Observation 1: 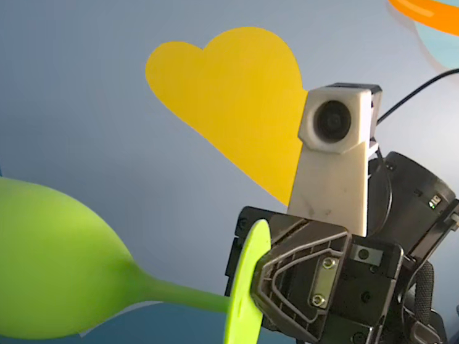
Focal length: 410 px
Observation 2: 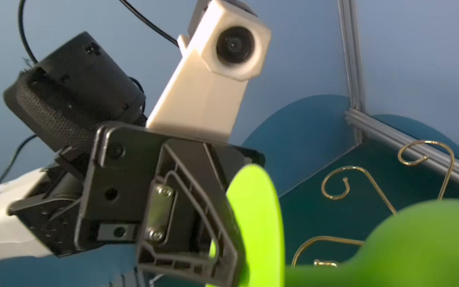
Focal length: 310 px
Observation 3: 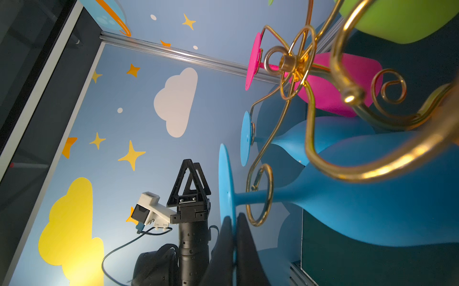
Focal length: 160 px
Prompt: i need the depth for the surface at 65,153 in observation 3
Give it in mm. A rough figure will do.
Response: 603 mm

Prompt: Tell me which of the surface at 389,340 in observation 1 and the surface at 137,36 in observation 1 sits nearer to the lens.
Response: The surface at 389,340 in observation 1

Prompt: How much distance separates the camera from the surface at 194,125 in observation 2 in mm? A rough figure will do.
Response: 184 mm

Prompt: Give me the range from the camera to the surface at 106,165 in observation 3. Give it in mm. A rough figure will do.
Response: 613 mm

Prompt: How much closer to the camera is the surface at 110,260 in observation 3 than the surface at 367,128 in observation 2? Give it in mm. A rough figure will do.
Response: 274 mm

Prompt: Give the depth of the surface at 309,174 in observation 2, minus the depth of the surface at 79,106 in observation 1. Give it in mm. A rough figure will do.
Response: 228 mm

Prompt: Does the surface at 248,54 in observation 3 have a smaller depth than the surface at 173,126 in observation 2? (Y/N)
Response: N

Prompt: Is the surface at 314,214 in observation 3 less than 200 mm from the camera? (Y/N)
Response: Y

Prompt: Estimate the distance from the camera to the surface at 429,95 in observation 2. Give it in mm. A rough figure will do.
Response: 635 mm

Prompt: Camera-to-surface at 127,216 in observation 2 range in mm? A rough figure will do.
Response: 182 mm

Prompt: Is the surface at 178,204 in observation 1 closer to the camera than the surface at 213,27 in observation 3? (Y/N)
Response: N

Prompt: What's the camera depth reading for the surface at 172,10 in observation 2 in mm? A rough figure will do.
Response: 653 mm

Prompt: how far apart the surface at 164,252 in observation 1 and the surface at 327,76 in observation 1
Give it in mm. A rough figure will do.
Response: 366 mm

